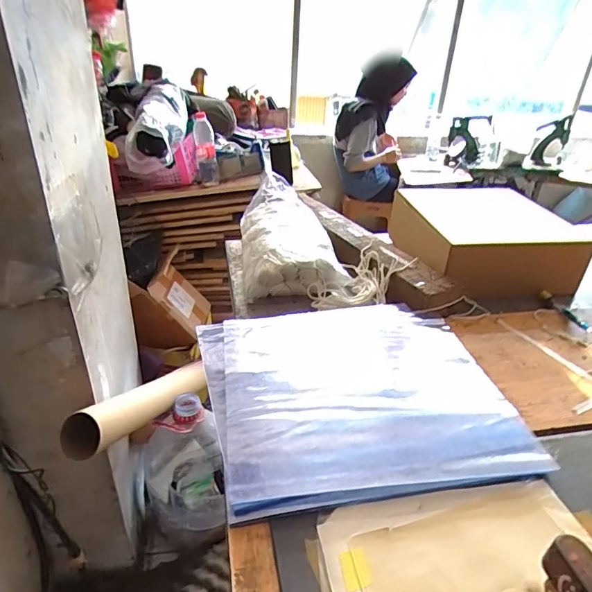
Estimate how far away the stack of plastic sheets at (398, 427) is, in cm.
52.4
